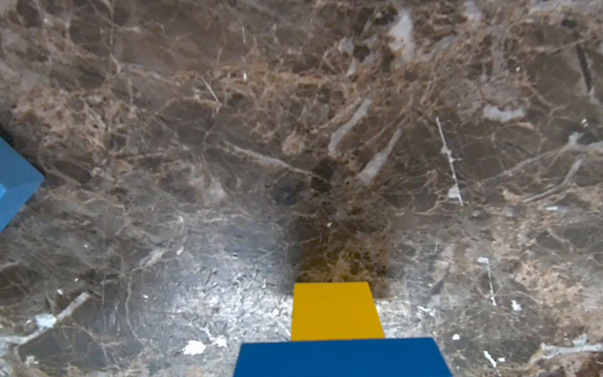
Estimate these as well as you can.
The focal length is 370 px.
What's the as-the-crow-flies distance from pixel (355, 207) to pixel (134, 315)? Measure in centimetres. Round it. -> 11 centimetres
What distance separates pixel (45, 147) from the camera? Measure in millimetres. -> 149 millimetres
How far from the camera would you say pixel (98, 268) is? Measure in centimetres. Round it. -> 16 centimetres
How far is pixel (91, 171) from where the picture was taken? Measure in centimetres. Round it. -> 15 centimetres
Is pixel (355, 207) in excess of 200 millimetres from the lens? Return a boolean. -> false
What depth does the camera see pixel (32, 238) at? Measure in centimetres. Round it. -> 16 centimetres
